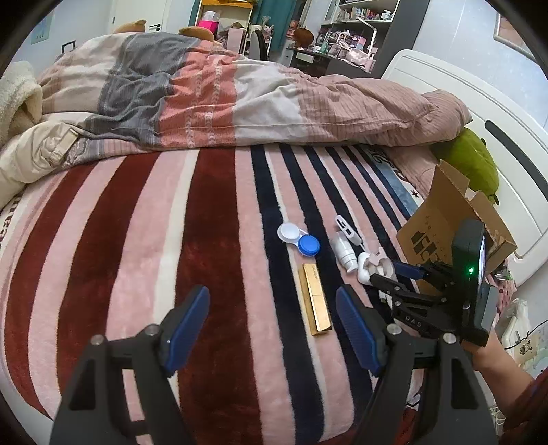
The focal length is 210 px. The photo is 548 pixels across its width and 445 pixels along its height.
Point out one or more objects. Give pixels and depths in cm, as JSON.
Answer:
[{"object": "gold bar", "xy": [317, 300], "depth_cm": 23.1}]

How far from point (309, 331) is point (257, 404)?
100 millimetres

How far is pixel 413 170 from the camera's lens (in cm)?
53.9

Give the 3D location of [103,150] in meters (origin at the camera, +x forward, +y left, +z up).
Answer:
(0.286, 0.332, 0.159)

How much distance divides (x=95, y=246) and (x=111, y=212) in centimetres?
6.0

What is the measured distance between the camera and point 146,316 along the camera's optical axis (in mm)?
172

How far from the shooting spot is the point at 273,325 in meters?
0.206

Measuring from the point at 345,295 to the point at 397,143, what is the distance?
664 mm

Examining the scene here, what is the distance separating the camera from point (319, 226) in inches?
12.80

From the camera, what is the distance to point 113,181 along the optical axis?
0.269 metres

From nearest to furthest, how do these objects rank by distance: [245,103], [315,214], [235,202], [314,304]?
[314,304]
[235,202]
[315,214]
[245,103]

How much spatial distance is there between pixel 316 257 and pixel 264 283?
87 millimetres

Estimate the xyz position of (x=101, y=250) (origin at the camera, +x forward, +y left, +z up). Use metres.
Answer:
(0.198, 0.214, -0.023)

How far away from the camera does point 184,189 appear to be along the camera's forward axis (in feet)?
0.987

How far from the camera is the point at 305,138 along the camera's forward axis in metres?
0.448

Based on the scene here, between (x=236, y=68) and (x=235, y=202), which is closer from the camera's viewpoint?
(x=235, y=202)

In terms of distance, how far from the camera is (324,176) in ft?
1.420

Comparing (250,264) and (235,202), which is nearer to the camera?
(250,264)
